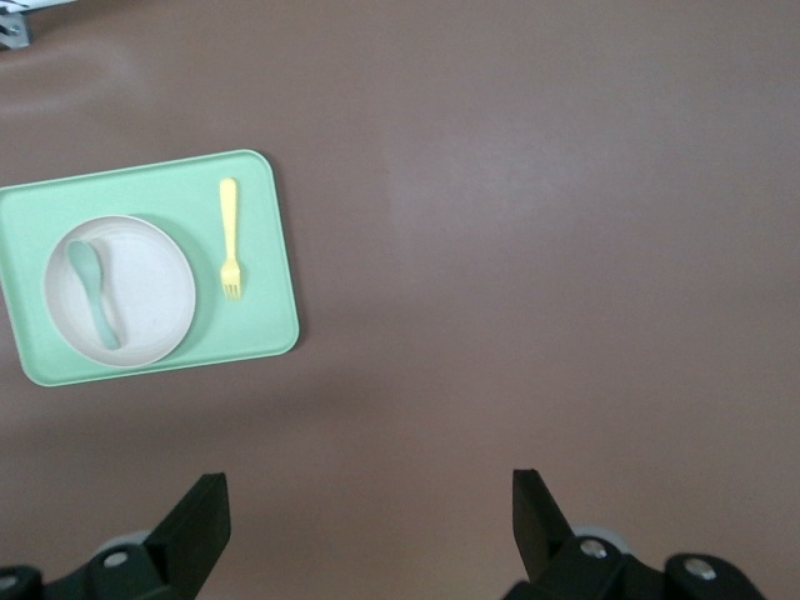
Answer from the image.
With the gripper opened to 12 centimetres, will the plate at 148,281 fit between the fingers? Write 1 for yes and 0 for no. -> 0
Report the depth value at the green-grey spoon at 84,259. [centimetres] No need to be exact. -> About 63 centimetres.
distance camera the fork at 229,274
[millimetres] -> About 629 millimetres.
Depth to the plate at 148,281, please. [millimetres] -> About 634 millimetres.
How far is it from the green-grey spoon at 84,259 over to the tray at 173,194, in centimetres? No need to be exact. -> About 15 centimetres.
